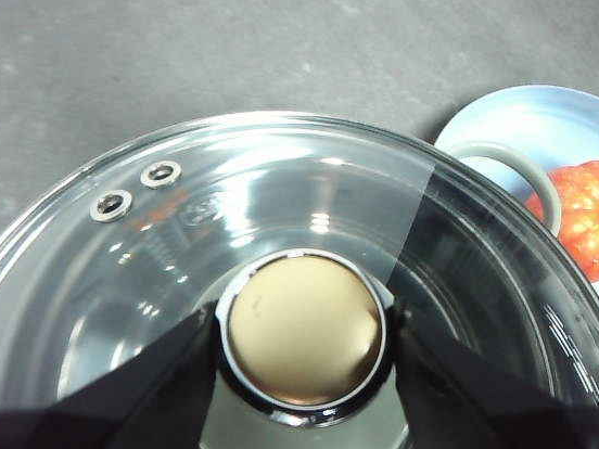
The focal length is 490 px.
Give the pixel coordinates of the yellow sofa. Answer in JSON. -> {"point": null}
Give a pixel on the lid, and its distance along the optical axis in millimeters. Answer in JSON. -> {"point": [166, 248], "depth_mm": 216}
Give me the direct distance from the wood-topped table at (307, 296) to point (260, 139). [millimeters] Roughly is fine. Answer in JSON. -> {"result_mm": null}
